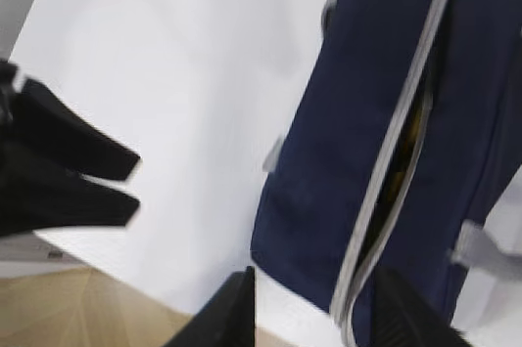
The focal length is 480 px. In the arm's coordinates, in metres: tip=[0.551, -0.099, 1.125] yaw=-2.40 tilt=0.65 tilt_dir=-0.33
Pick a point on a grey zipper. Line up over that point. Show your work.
Grey zipper: at (340, 304)
Spot straight below the gripper: (429, 275)
Gap right in the image ≈ -0.031 m
Gap up in the image ≈ -0.012 m
Image right, in the arm's axes = (cos(yaw), sin(yaw)) = (cos(-2.40), sin(-2.40)) = (-0.737, -0.675)
Image up, in the arm's axes = (-sin(yaw), cos(yaw)) = (0.675, -0.737)
Move = gap right × image right + gap up × image up = -0.031 × (-0.737, -0.675) + (-0.012) × (0.675, -0.737) = (0.015, 0.030) m
Goal = tip + move = (0.551, -0.099) + (0.015, 0.030) = (0.566, -0.069) m
Length of the move = √(0.015² + 0.030²) = 0.034 m
Already lined up (within 0.02 m)? 0.034 ≥ 0.02, so no
